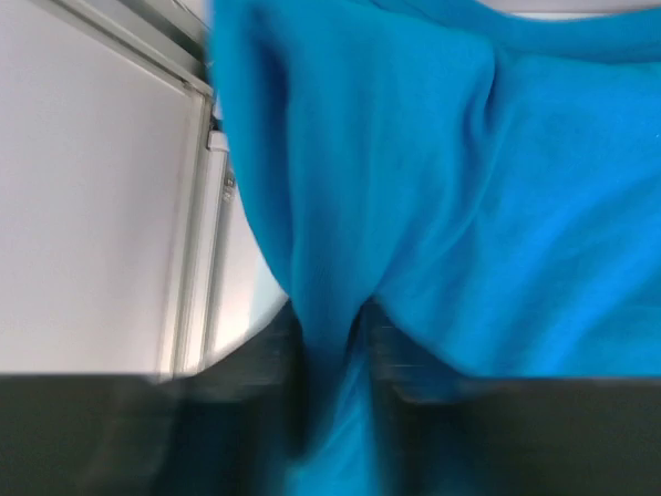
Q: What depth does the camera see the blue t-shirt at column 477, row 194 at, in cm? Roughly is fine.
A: 17 centimetres.
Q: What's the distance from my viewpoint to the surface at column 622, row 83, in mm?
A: 159 millimetres.
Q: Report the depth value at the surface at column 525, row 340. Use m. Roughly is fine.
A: 0.18 metres.
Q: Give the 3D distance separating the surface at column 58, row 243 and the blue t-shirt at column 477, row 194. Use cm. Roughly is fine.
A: 18 centimetres.
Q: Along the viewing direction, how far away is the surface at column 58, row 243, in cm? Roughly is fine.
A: 19 centimetres.
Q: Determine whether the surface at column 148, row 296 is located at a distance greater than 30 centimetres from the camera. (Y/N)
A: N.
